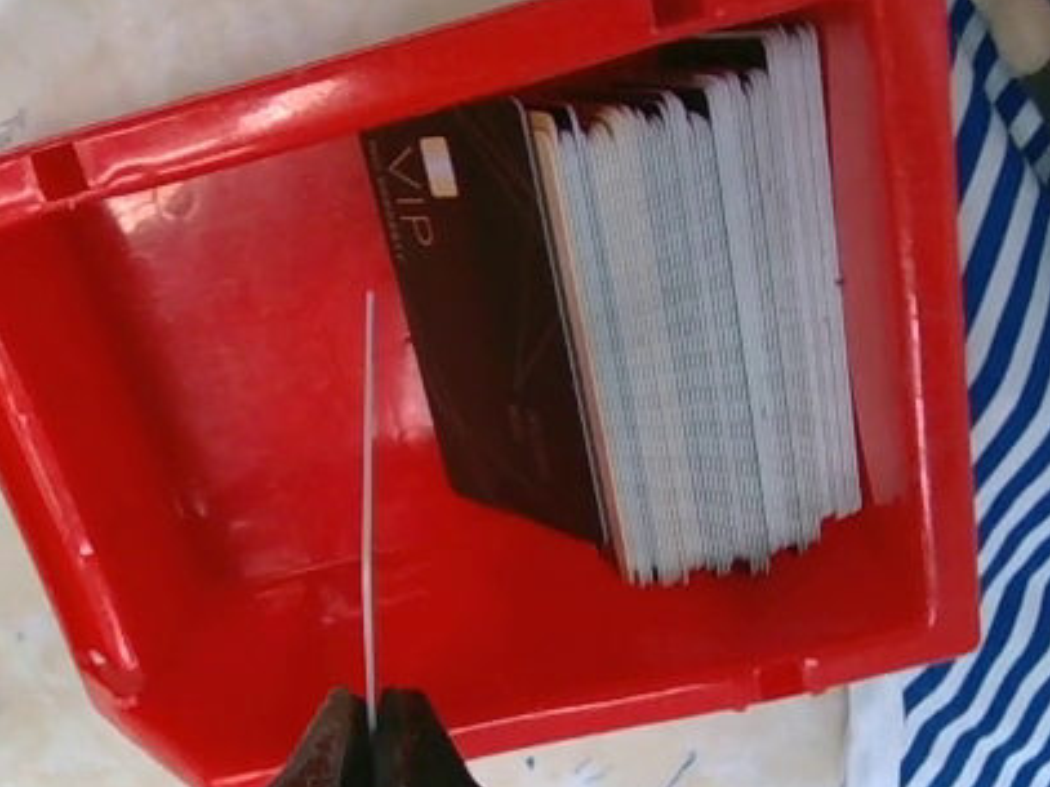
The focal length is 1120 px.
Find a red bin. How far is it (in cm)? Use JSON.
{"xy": [140, 264], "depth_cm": 24.2}
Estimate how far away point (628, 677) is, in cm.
20.1
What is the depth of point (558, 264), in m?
0.191
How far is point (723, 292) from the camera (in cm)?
18.8
